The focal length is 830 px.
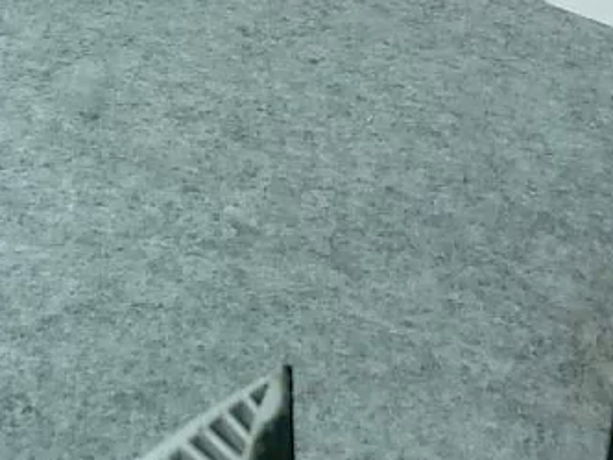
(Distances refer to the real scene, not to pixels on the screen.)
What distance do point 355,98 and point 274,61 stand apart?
38mm

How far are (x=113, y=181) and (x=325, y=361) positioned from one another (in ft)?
0.33

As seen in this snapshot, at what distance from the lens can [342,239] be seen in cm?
28.9

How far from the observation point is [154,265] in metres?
0.27

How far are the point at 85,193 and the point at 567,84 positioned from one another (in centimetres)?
21.4

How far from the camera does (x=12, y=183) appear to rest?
11.42 inches

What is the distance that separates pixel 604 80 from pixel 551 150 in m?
0.06

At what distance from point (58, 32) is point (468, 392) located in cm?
22.0

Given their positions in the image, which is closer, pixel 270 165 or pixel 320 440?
pixel 320 440

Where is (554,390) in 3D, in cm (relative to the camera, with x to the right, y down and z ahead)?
(7.8, 5.1, 25.5)

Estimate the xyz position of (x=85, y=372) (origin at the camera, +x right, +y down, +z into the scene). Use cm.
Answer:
(-6.3, 4.1, 24.4)

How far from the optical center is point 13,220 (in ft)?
0.92

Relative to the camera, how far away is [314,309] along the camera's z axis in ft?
0.88

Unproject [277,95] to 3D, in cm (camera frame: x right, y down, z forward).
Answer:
(-1.1, -5.4, 33.8)

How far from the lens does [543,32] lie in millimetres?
396

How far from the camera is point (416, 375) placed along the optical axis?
0.832ft

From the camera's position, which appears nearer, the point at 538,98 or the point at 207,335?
the point at 207,335

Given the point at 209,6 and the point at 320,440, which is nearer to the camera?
the point at 320,440

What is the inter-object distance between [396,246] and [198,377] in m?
0.09

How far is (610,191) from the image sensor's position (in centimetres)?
32.6

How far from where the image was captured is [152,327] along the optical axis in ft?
0.84
